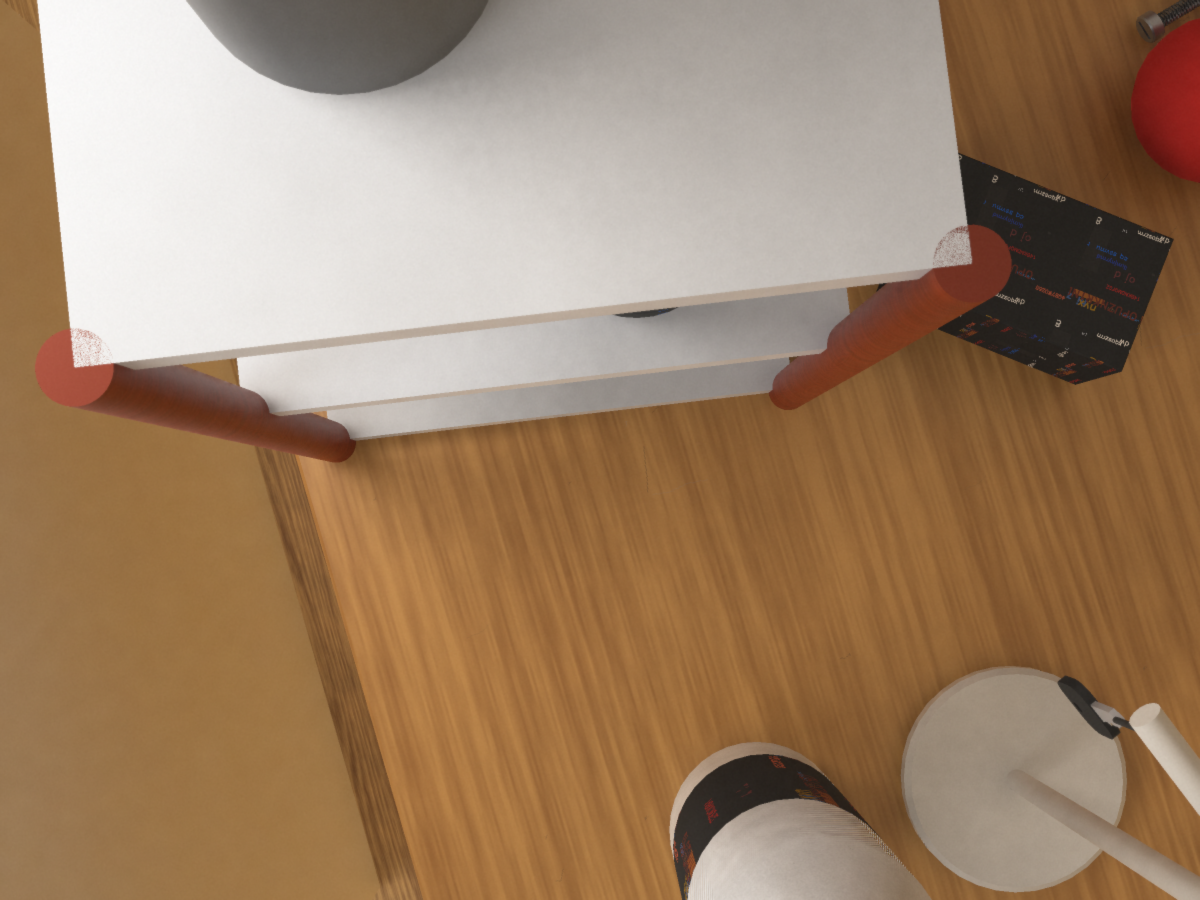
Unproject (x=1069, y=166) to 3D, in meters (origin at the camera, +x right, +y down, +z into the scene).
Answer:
(0.240, -0.145, 0.776)

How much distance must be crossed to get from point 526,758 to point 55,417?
476 millimetres

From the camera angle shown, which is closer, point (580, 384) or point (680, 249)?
point (680, 249)

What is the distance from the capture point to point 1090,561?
0.767 metres

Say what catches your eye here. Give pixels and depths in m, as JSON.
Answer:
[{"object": "key", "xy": [1091, 707], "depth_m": 0.450}]

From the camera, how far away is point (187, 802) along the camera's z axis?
1.083m

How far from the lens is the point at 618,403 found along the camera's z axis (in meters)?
0.753

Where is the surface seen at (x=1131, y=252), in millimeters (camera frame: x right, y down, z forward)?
(247, -92, 703)

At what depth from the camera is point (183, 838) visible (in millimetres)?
1052

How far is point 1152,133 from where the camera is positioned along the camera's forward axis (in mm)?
732

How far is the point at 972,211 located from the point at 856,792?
0.958ft

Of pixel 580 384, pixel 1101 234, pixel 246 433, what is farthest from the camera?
pixel 580 384

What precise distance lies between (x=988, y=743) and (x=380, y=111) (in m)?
0.494

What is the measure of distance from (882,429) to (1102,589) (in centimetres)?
13.7

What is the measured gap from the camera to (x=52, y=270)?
1.136 m

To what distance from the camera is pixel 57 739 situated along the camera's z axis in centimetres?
88.5

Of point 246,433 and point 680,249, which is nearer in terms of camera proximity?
point 680,249

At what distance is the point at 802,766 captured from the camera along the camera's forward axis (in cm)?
70.3
